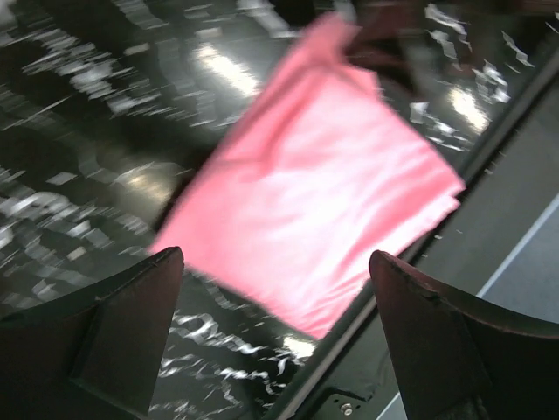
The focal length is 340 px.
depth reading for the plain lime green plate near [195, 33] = not in frame
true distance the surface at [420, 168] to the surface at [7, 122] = 11.8 inches
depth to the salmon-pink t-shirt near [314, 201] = 10.4 inches
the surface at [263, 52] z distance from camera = 9.7 inches
